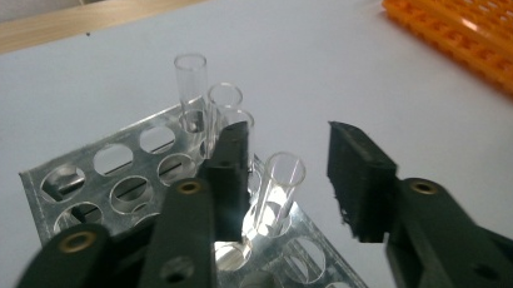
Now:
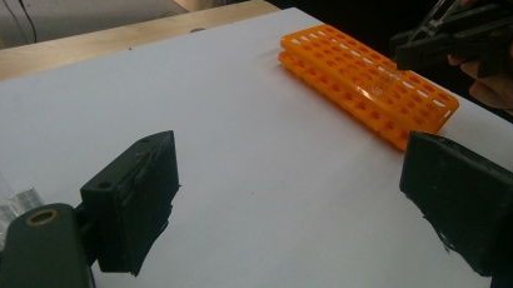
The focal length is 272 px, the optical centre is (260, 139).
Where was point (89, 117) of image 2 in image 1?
[207, 54]
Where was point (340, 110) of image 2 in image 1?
[453, 61]
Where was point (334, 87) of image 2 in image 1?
[449, 33]
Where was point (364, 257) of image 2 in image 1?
[493, 206]
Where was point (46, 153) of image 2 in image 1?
[177, 83]
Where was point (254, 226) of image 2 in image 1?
hidden
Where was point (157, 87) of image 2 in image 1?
[262, 30]
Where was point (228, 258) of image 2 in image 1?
hidden
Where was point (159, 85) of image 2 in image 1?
[264, 29]
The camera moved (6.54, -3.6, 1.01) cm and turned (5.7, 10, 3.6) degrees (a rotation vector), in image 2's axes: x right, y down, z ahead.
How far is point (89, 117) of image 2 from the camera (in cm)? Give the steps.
In image 1: (207, 54)
Lens distortion: small
Corrected for the turn = (207, 54) rotated by (-5.7, -10, -3.6) degrees = (153, 84)
Parallax in x = 153 - 89 = 64 px
Pixels from centre = 153 - 260 = -107 px
Depth = (focal length × move right - pixels from centre × move ahead) / parallax = (272 × 6.54 - (-107) × 1.01) / 64 = (1778.88 - (-108.07)) / 64 = 1886.95 / 64 = 29.5 cm
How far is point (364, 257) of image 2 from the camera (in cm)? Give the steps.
In image 1: (493, 206)
Lens distortion: small
Corrected for the turn = (493, 206) rotated by (-5.7, -10, -3.6) degrees = (429, 213)
Parallax in x = 429 - 364 = 65 px
Pixels from centre = 429 - 260 = 169 px
Depth = (focal length × move right - pixels from centre × move ahead) / parallax = (272 × 6.54 - 169 × 1.01) / 65 = (1778.88 - 170.69) / 65 = 1608.19 / 65 = 24.7 cm
